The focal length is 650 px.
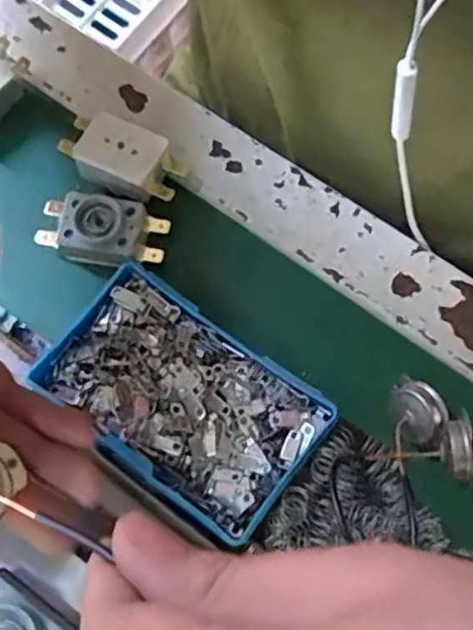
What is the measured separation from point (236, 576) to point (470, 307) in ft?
0.68

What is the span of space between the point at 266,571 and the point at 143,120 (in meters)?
0.27

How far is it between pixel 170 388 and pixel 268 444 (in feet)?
0.16

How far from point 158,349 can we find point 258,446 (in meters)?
0.06

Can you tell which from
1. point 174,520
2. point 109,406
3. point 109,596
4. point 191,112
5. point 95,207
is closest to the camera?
point 109,596

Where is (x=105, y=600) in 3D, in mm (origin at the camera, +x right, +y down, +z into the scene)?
(-27, 58, 126)

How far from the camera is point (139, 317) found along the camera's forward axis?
285 millimetres

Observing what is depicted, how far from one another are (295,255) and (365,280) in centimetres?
3.5

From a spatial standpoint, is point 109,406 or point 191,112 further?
point 191,112

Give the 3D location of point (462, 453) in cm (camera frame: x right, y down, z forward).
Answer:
(8.4, 5.2, 23.8)

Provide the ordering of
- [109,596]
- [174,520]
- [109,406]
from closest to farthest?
1. [109,596]
2. [174,520]
3. [109,406]

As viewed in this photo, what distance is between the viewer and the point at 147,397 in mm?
278

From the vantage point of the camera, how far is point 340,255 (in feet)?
1.01

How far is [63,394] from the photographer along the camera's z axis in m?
0.28

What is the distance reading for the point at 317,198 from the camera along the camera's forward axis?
1.050ft

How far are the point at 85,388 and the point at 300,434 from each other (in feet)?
0.31

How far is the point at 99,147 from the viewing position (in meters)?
0.31

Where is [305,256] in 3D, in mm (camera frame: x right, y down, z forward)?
(32, -26, 311)

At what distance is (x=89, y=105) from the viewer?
13.62 inches

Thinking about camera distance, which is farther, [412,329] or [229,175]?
[229,175]

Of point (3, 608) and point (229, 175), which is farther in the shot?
point (229, 175)

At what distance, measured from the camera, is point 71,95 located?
34.6 cm

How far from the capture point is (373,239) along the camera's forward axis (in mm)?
311
